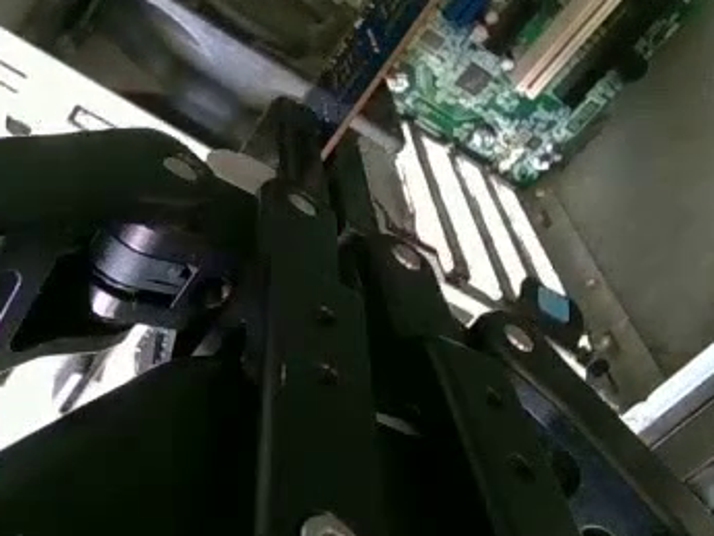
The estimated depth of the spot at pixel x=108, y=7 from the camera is 0.17 m.
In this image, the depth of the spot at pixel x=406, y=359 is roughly 0.10 m.
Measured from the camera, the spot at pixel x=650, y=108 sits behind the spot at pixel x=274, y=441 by 0.26 m.
